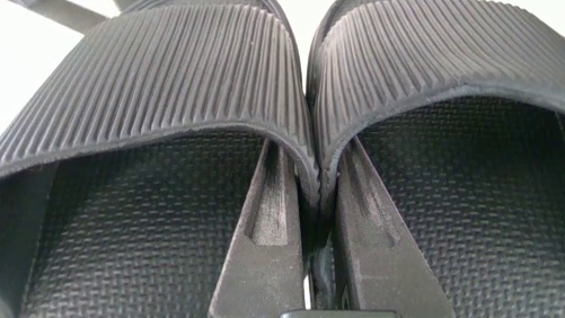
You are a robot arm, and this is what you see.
What's the distance from my viewpoint to the spot at <82, 199>? Tell me briefly. Answer: The spot at <82, 199> appears at a camera distance of 0.112 meters.
How far away does the spot at <173, 219> sit from the point where this was shot? Tell me briefly. Answer: From the viewpoint of this photo, the spot at <173, 219> is 0.109 meters away.
How far is the spot at <502, 248> from me, looking through this camera? Tell me briefly. Answer: The distance between the lens and the spot at <502, 248> is 0.104 meters.
What depth would a depth sensor at the camera report for the spot at <539, 150>? Tell me briefly. Answer: The z-distance from the camera to the spot at <539, 150> is 0.118 meters.
Please tell me the depth of the spot at <474, 276> as seen from the camera. Tell me briefly. Answer: Looking through the camera, the spot at <474, 276> is about 0.101 meters away.
